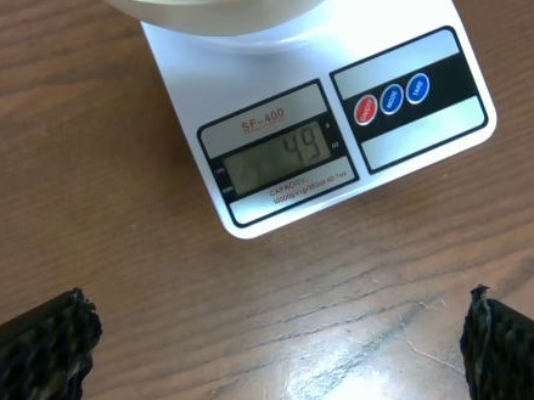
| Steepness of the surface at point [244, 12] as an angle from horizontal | 79° |
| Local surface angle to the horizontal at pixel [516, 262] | 0° |
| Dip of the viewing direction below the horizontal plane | 85° |
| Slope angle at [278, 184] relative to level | 7° |
